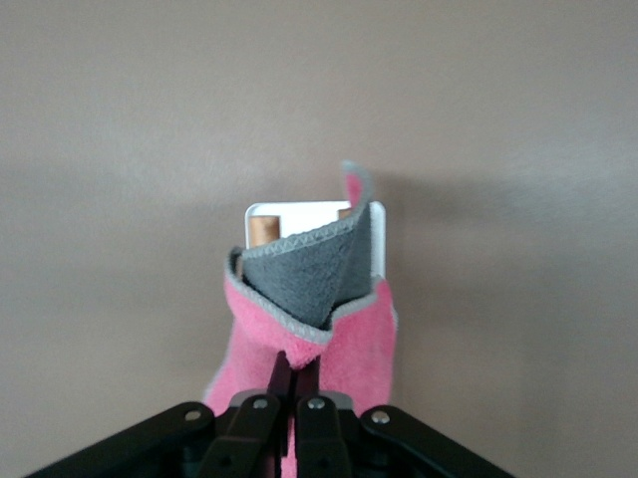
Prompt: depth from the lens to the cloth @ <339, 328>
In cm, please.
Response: 15.9 cm

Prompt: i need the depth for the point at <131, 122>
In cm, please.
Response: 29.5 cm

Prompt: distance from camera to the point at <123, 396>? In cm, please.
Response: 33.1 cm

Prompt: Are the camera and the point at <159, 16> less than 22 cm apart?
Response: No

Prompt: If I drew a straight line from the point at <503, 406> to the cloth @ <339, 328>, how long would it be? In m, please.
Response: 0.238 m

